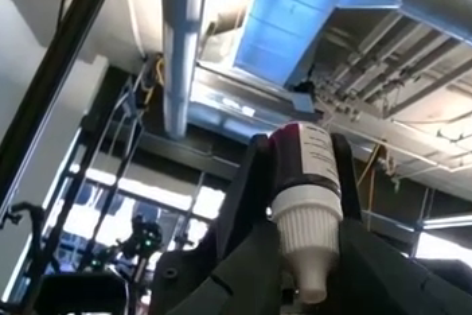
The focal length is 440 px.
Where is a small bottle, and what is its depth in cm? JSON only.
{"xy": [305, 203], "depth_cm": 10.3}
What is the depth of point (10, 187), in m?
0.639
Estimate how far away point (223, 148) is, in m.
4.770
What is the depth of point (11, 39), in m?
3.731
